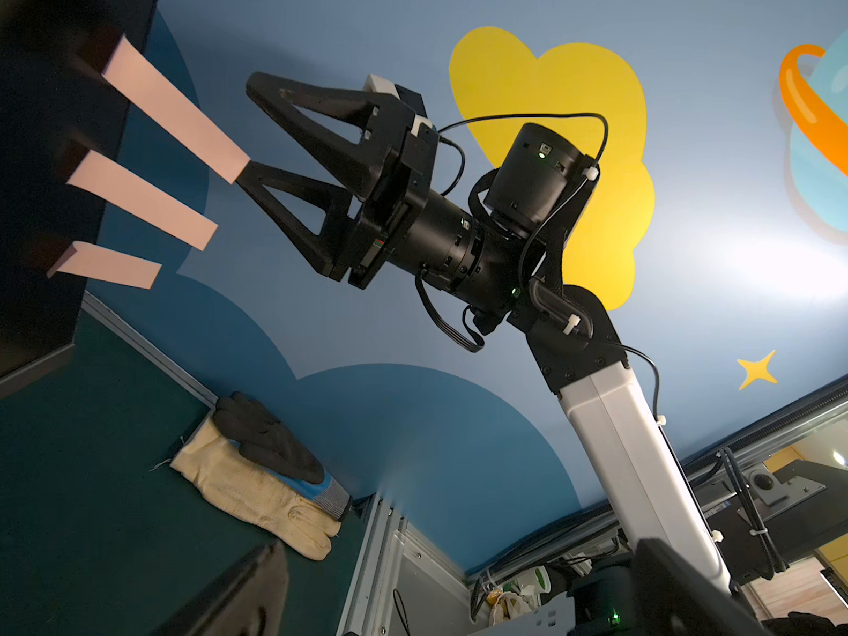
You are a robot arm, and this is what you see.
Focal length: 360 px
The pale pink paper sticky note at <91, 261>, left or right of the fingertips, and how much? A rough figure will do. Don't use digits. left by two hundred twelve millimetres
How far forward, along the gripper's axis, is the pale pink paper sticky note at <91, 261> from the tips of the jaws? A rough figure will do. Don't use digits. one hundred forty-one millimetres
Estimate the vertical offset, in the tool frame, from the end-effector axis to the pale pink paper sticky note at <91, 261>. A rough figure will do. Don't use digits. up by thirty-four millimetres
